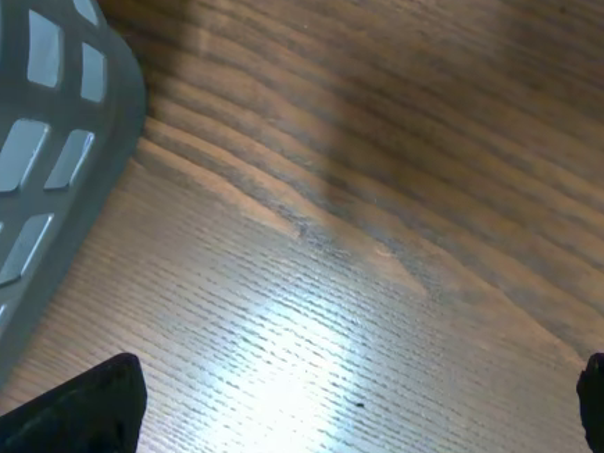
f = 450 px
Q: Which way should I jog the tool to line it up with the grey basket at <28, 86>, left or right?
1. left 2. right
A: 1. left
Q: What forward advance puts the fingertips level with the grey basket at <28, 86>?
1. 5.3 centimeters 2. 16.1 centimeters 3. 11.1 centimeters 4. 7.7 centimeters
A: 1. 5.3 centimeters
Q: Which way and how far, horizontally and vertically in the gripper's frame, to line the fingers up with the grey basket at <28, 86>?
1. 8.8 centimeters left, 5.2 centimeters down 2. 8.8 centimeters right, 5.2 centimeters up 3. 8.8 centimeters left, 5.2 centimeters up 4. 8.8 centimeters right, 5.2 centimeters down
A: 3. 8.8 centimeters left, 5.2 centimeters up
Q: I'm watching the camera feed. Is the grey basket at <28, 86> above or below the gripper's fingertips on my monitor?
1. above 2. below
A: 1. above
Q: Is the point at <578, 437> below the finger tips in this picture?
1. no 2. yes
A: 2. yes
